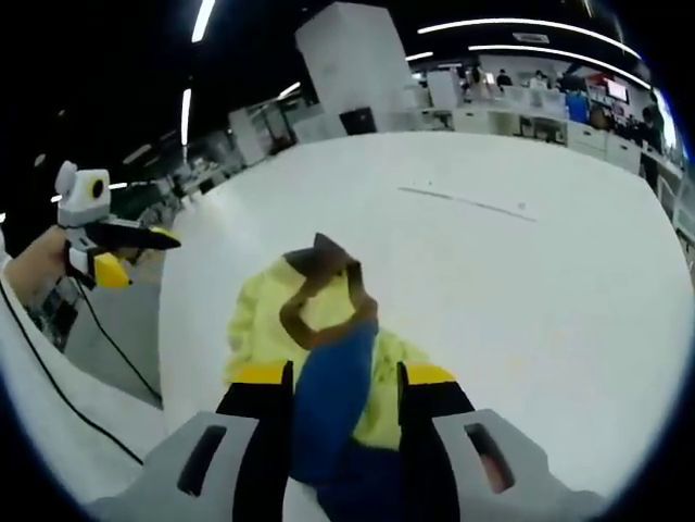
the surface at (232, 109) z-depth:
4.31m
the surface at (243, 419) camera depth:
0.06m
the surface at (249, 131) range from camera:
5.04m
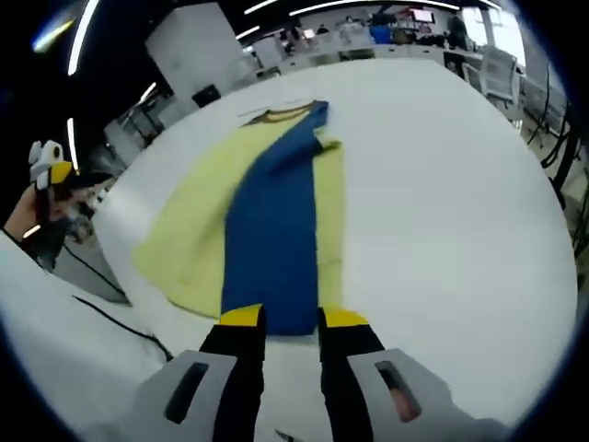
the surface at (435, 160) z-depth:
0.17m
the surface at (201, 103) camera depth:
2.22m
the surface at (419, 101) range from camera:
0.27m
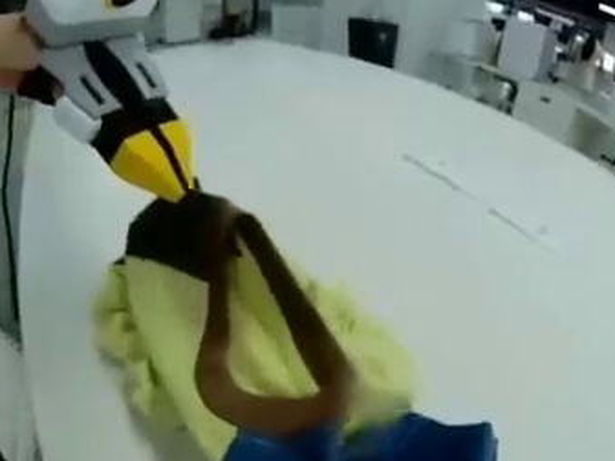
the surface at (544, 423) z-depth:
0.23m
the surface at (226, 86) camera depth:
0.97m
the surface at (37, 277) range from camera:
0.34m
